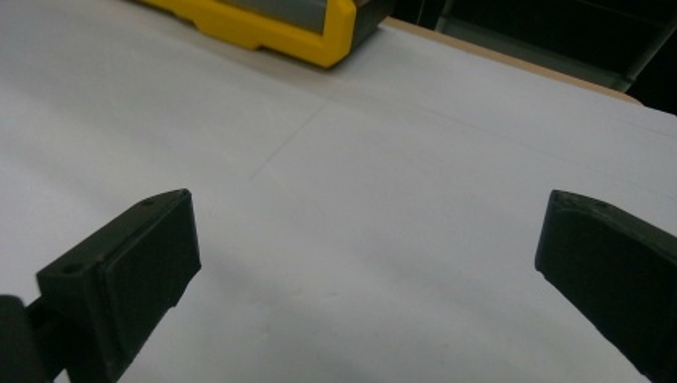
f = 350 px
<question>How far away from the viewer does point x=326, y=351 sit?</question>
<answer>126 millimeters</answer>
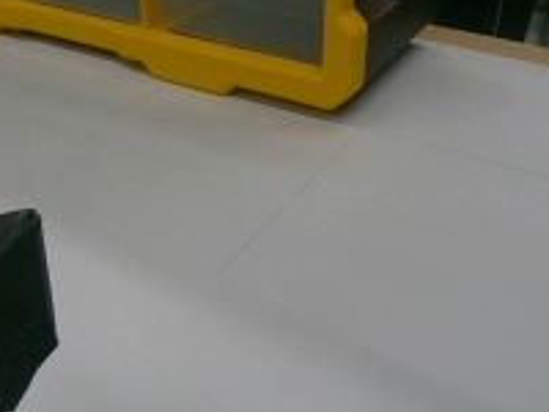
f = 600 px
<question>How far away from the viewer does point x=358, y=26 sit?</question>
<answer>287 millimeters</answer>
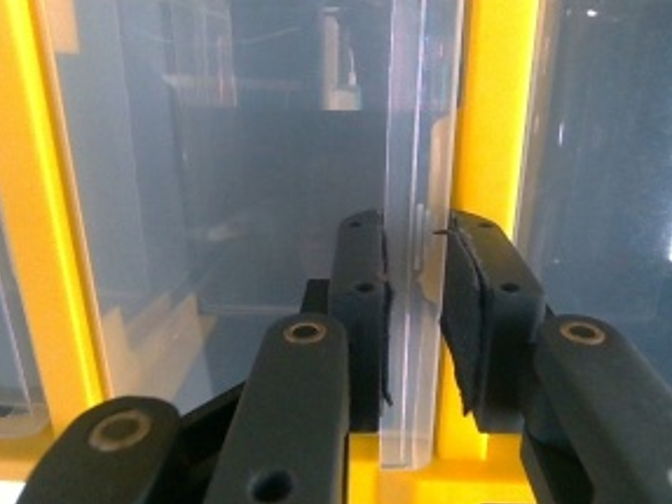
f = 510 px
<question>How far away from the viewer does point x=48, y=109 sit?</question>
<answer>109 millimeters</answer>
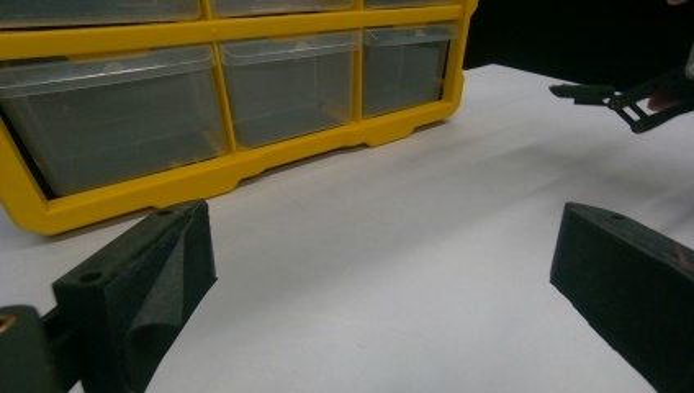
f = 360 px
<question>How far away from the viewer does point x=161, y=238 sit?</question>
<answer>73 millimeters</answer>
